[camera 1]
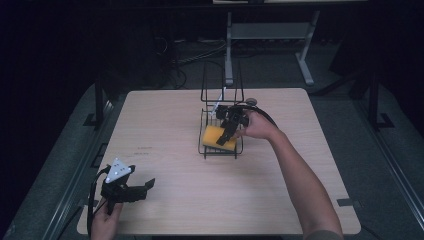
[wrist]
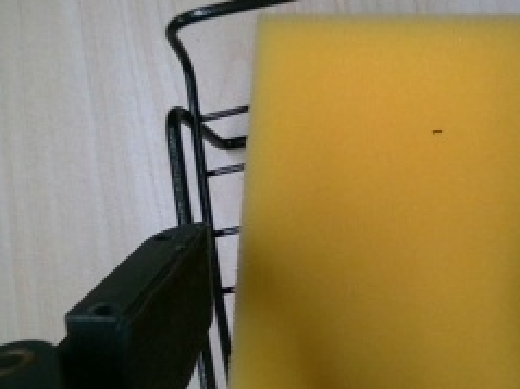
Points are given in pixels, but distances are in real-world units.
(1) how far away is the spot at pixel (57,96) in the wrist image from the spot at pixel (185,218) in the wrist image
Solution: 10.1 centimeters
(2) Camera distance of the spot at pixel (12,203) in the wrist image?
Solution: 20.2 centimeters
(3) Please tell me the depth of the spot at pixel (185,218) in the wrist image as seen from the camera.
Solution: 13.4 centimeters
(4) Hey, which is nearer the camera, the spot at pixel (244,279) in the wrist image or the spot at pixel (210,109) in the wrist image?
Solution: the spot at pixel (244,279) in the wrist image
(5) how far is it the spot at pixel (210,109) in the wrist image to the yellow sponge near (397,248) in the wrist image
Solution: 10.7 centimeters
